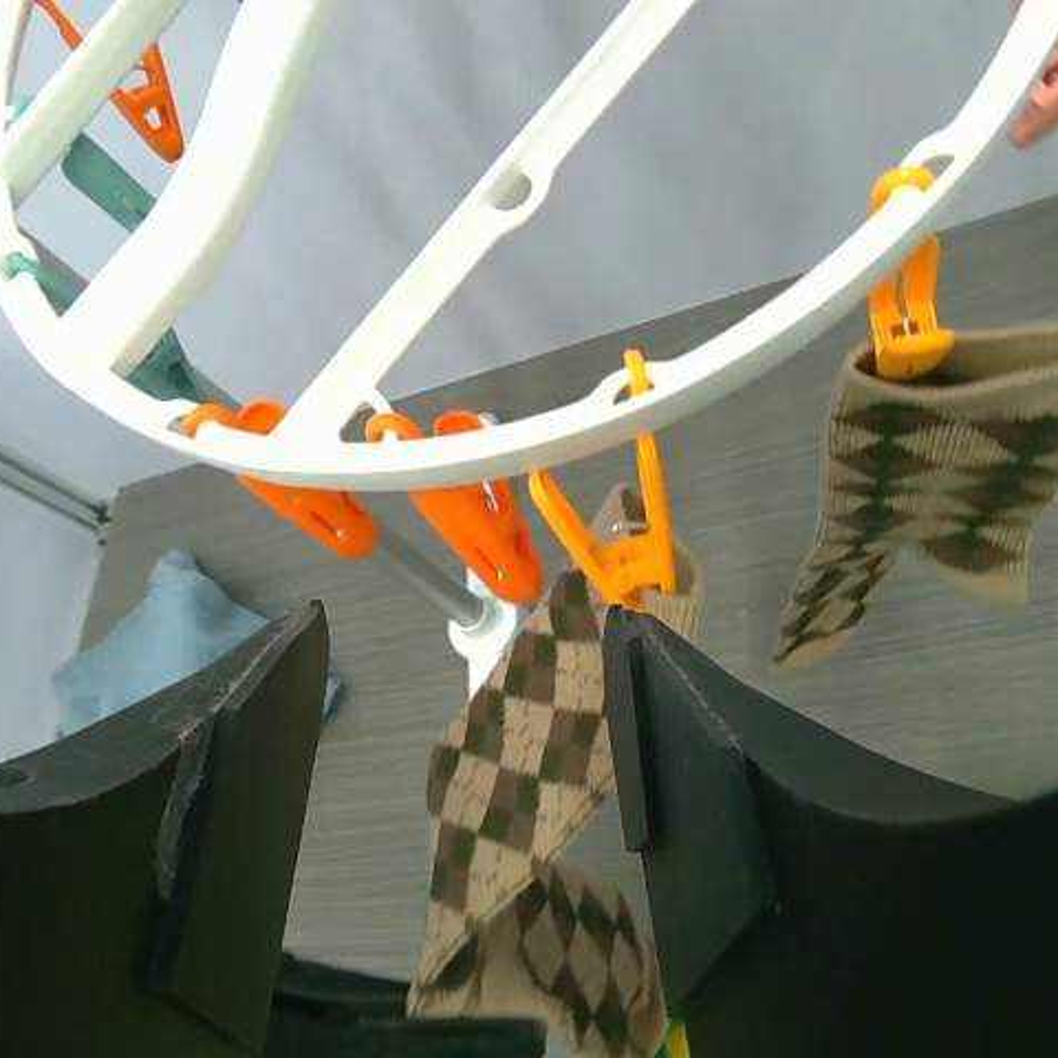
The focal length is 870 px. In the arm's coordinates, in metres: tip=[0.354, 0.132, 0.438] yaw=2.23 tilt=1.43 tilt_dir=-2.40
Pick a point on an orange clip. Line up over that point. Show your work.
Orange clip: at (133, 104)
Where the gripper would land: (847, 913)
Gap right in the image ≈ -0.142 m
Gap up in the image ≈ 0.241 m
Image right, in the arm's axes = (cos(yaw), sin(yaw)) = (cos(2.23), sin(2.23)) = (-0.612, 0.790)
Image up, in the arm's axes = (-sin(yaw), cos(yaw)) = (-0.790, -0.612)
Move = gap right × image right + gap up × image up = -0.142 × (-0.612, 0.790) + 0.241 × (-0.790, -0.612) = (-0.103, -0.260) m
Target = tip + move = (0.354, 0.132) + (-0.103, -0.260) = (0.251, -0.128) m
Distance to move = √((-0.103)² + (-0.260)²) = 0.280 m
Lined up to begin with (within 0.02 m)? 0.280 ≥ 0.02, so no
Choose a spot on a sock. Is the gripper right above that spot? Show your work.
Sock: at (530, 937)
Where the gripper would land: (847, 913)
Gap right in the image ≈ -0.075 m
Gap up in the image ≈ -0.029 m
Image right, in the arm's axes = (cos(yaw), sin(yaw)) = (cos(2.23), sin(2.23)) = (-0.612, 0.790)
Image up, in the arm's axes = (-sin(yaw), cos(yaw)) = (-0.790, -0.612)
Move = gap right × image right + gap up × image up = -0.075 × (-0.612, 0.790) + (-0.029) × (-0.790, -0.612) = (0.069, -0.042) m
Target = tip + move = (0.354, 0.132) + (0.069, -0.042) = (0.423, 0.090) m
Distance to move = √(0.069² + (-0.042)²) = 0.081 m
Lined up (within 0.02 m)? 0.081 ≥ 0.02, so no
